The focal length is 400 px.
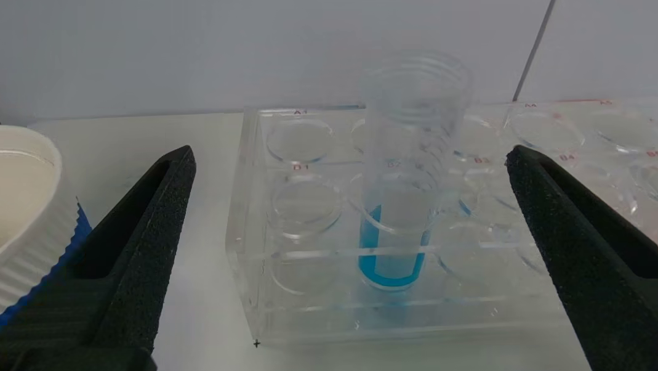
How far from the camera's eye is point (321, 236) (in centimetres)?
19.2

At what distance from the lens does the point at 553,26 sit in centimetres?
27.7

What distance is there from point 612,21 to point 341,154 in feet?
0.733

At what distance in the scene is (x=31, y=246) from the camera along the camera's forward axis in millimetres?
131

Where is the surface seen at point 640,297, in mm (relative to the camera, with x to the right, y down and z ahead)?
(54, 19, 70)

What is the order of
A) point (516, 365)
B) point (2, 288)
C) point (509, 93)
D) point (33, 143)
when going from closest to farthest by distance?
point (2, 288)
point (33, 143)
point (516, 365)
point (509, 93)

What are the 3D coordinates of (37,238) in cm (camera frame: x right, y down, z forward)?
(-9.9, 1.8, 13.2)

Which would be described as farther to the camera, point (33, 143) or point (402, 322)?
point (402, 322)

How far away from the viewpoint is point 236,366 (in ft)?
0.617

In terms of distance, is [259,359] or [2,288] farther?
[259,359]

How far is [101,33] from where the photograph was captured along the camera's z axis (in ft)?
0.859

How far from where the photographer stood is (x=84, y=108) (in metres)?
0.307

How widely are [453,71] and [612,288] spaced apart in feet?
0.810

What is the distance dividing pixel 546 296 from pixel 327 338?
0.379ft

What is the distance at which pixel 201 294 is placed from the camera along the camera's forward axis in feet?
0.701

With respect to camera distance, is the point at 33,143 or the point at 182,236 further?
the point at 182,236

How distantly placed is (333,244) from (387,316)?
4.8cm

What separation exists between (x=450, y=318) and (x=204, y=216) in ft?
0.513

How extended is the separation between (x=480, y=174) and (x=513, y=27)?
0.127 meters

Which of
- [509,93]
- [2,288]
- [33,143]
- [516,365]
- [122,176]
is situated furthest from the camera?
[509,93]

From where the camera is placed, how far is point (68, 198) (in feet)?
0.468

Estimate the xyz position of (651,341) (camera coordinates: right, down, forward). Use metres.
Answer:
(0.053, 0.026, 0.068)

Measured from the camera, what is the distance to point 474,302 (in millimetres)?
208
